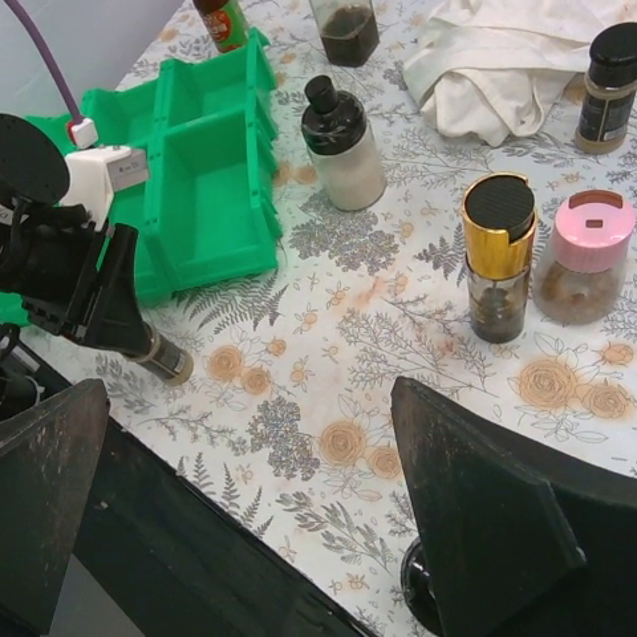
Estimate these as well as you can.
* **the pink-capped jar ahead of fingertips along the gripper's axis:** 18 cm.
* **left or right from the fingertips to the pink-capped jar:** Right.
